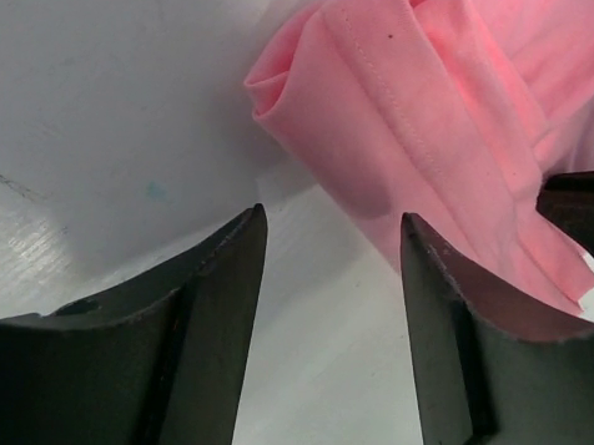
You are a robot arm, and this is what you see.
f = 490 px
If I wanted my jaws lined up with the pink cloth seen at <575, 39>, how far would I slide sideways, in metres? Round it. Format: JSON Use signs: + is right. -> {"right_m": 0.10}
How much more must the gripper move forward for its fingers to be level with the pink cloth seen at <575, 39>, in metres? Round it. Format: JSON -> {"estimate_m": 0.09}
